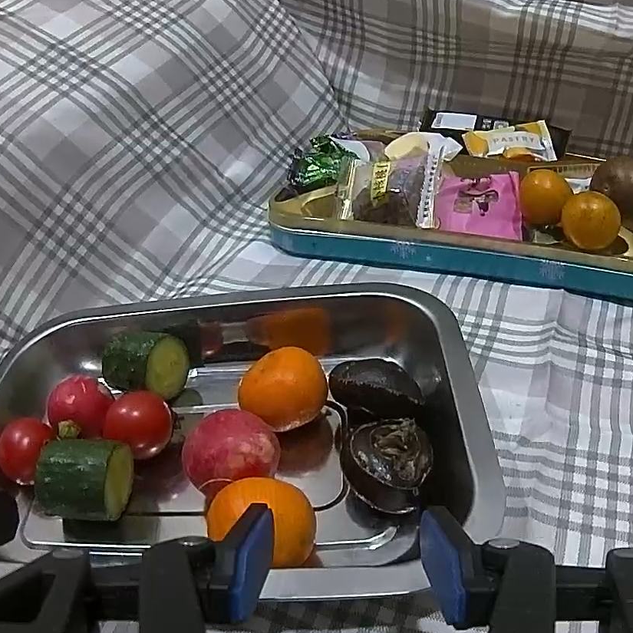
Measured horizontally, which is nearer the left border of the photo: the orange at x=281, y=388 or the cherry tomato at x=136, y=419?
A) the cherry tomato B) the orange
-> A
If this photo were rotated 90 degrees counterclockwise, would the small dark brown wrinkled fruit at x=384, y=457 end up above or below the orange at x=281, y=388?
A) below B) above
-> B
